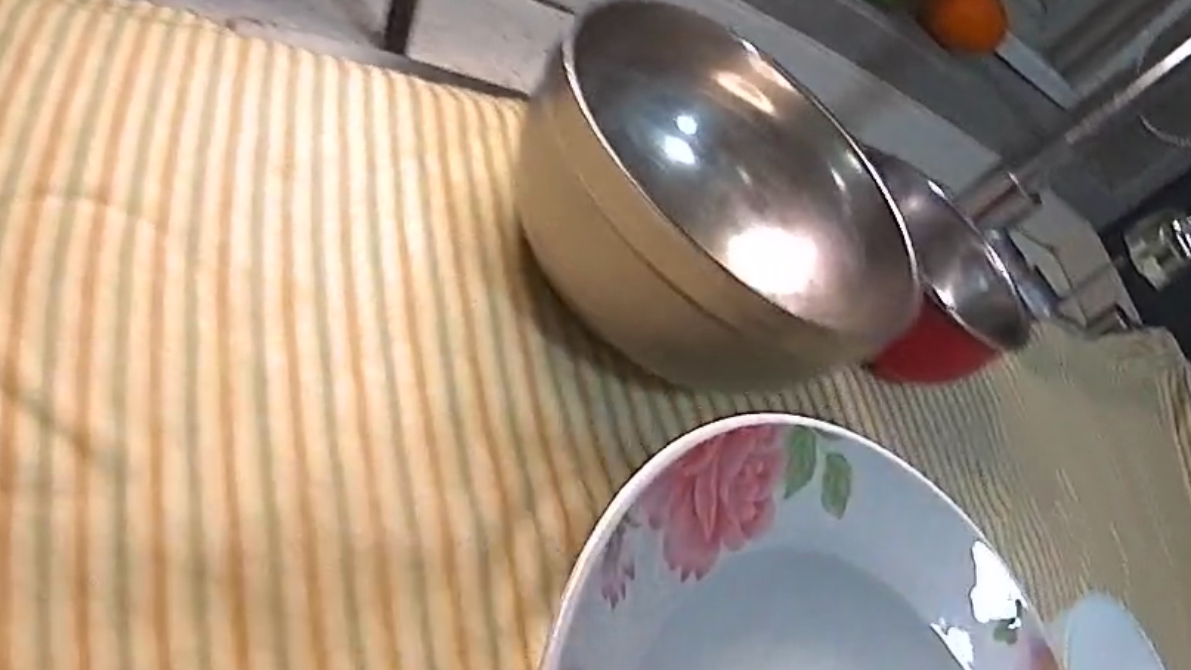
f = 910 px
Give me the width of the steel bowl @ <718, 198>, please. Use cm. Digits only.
12
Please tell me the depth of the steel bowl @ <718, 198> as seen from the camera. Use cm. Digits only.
31
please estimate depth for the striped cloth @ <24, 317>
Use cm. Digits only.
19
